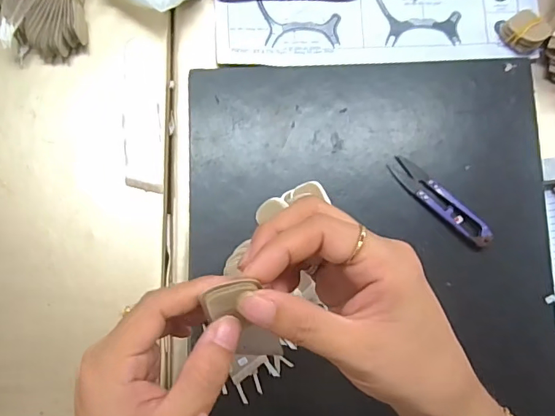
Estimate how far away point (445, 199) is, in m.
0.38
